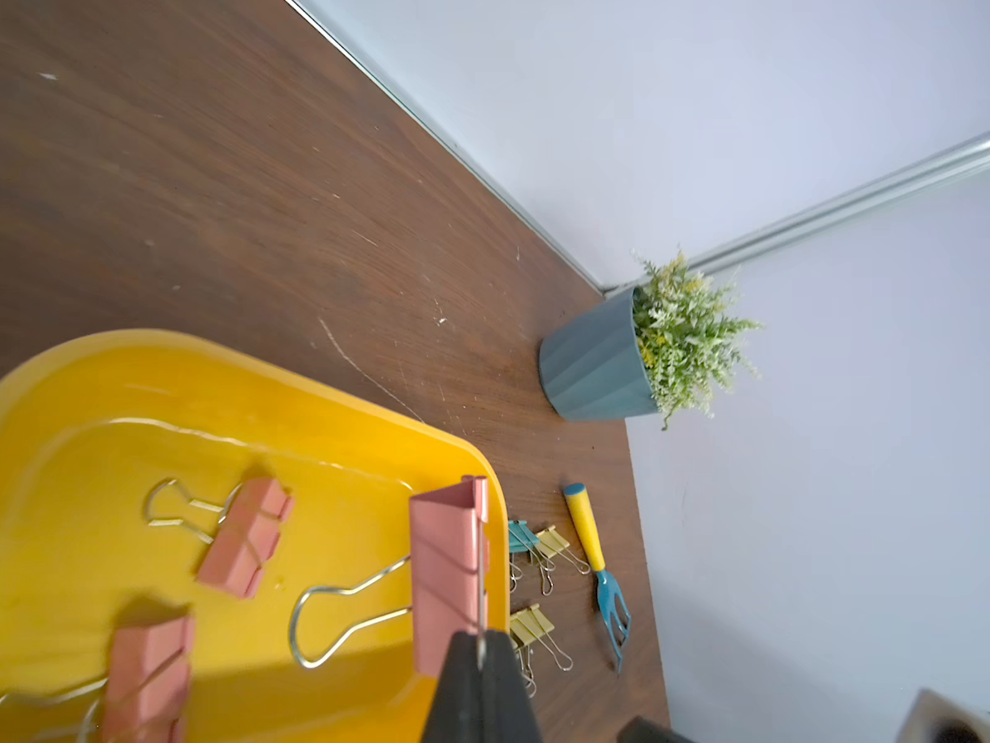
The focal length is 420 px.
the pink clip @ (x=242, y=548) width, estimated (millimetres) ... 29
greater camera distance (the pink clip @ (x=242, y=548), the bright yellow plastic storage box @ (x=36, y=558)) ... pink clip
